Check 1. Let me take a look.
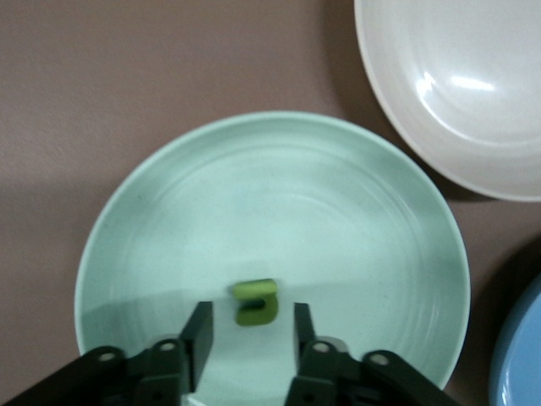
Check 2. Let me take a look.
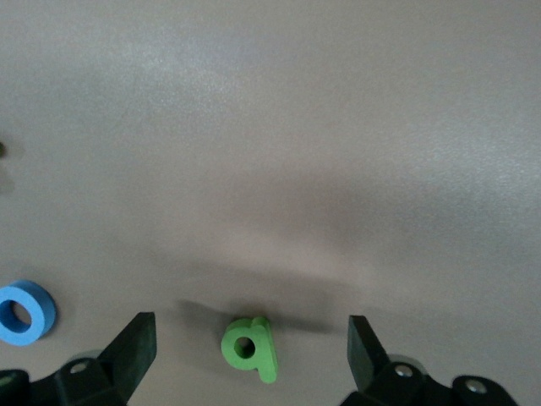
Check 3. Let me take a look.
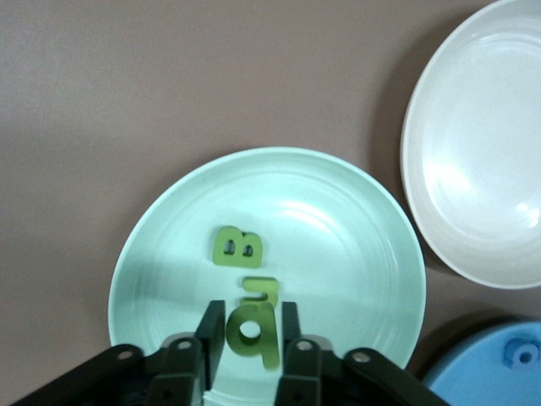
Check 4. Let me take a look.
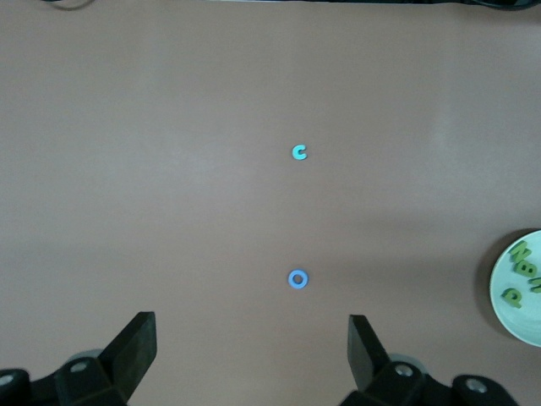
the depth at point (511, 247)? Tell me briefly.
Depth: 54.8 centimetres.
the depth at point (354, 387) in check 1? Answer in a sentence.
The depth is 10.5 centimetres.
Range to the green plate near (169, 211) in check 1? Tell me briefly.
Somewhere near 16.9 centimetres.
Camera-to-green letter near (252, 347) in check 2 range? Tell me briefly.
16.6 centimetres, roughly.
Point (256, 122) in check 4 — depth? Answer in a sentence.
I'd estimate 57.2 centimetres.
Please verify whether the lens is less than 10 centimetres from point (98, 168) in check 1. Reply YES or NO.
NO
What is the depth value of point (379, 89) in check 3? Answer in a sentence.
It's 22.8 centimetres away.
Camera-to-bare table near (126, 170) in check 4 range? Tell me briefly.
Approximately 58.8 centimetres.
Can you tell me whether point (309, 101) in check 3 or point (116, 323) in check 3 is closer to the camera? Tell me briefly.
Point (116, 323) in check 3.
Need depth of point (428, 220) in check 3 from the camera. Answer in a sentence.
It's roughly 23.5 centimetres from the lens.
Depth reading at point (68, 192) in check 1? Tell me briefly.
17.1 centimetres.
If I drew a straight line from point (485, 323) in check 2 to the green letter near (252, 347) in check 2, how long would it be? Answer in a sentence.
My estimate is 11.5 centimetres.
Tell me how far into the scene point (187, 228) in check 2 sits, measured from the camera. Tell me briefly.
Looks like 15.9 centimetres.
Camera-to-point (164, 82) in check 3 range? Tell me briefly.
Approximately 20.2 centimetres.
